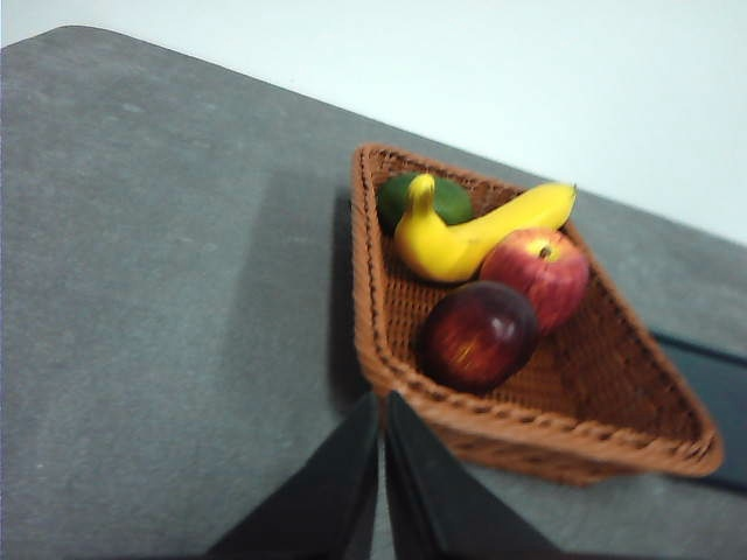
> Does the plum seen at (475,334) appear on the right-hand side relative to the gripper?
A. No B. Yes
B
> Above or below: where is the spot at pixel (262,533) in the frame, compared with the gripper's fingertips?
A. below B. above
A
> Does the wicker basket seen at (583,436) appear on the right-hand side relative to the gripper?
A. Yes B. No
A
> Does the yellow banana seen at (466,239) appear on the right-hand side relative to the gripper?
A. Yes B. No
A
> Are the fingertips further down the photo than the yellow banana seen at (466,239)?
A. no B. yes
B
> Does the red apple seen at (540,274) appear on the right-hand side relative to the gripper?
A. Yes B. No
A
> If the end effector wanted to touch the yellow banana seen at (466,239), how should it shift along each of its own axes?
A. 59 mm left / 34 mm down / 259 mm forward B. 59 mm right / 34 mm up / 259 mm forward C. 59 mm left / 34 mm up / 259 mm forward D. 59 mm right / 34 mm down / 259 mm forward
D
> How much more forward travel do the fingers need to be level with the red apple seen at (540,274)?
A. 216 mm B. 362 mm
A
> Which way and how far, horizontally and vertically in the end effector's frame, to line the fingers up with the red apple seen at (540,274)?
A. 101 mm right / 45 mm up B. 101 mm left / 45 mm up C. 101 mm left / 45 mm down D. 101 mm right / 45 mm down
D
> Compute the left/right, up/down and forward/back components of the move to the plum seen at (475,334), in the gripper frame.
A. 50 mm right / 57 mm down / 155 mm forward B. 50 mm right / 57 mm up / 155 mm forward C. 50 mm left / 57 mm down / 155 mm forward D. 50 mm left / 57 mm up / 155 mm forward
A
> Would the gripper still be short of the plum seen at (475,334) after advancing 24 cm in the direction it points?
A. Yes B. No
B
